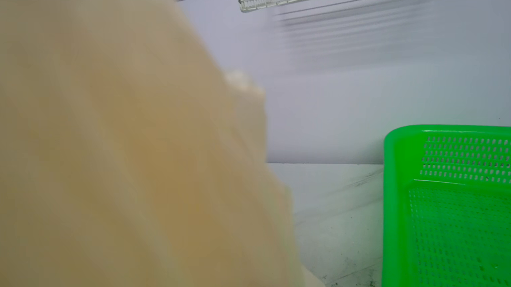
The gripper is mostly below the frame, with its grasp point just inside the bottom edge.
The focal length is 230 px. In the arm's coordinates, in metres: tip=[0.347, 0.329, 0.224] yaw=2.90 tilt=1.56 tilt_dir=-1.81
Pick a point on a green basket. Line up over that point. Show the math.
Green basket: pixel (488, 286)
Where the gripper would land: below the picture
Error right in the picture: about 0.223 m
Error up in the picture: about 0.102 m
Picture right, in the arm's axes = (cos(yaw), sin(yaw)) = (cos(2.90), sin(2.90)) = (-0.971, 0.239)
Picture up, in the arm's axes = (-sin(yaw), cos(yaw)) = (-0.239, -0.971)
Move = error right * picture right + error up * picture up = 0.223 * (-0.971, 0.239) + 0.102 * (-0.239, -0.971) = (-0.241, -0.046) m
Goal = tip + move = (0.347, 0.329) + (-0.241, -0.046) = (0.106, 0.283) m
Length of the move = sqrt((-0.241)^2 + (-0.046)^2) = 0.245 m
Lined up to begin with (within 0.02 m)? 0.245 >= 0.02, so no
